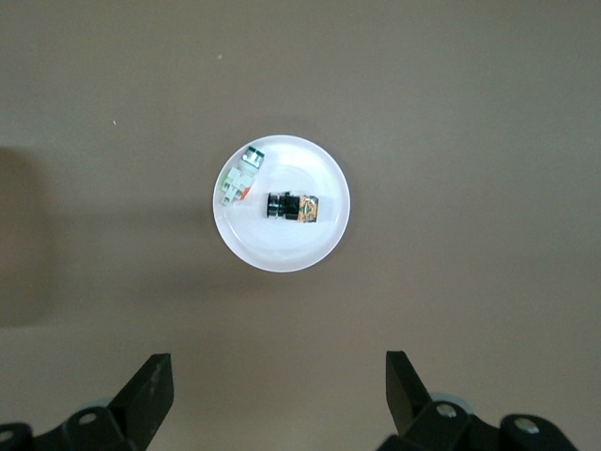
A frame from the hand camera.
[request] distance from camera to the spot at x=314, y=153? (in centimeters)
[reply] 48.3
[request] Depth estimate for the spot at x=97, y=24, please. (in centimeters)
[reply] 46.8
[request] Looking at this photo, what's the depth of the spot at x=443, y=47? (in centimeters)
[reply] 47.5
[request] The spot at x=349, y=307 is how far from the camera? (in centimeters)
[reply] 52.4
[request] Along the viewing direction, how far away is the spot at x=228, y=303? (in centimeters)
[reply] 52.2
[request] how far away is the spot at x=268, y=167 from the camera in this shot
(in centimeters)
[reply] 49.3
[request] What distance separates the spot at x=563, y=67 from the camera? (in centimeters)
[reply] 47.9
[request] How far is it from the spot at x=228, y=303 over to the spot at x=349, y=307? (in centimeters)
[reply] 17.4
